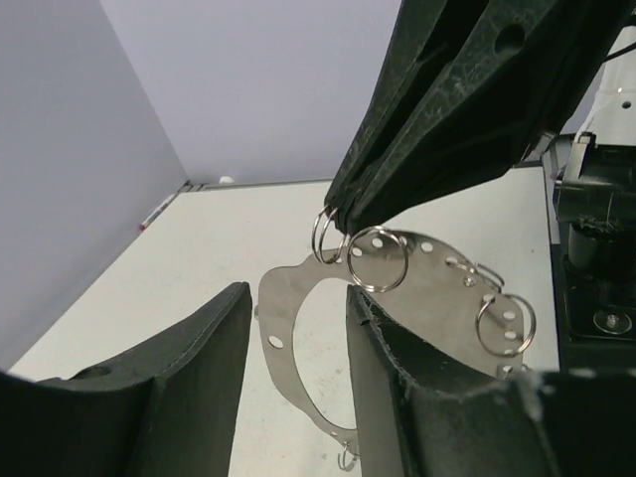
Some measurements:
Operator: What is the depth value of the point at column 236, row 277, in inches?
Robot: 25.1 in
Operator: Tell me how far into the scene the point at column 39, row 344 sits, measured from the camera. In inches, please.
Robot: 25.2 in
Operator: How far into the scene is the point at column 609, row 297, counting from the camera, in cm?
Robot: 42.3 cm
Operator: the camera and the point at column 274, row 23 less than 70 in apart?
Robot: yes
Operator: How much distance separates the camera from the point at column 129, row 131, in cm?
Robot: 86.3 cm
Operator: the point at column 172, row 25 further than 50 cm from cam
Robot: yes
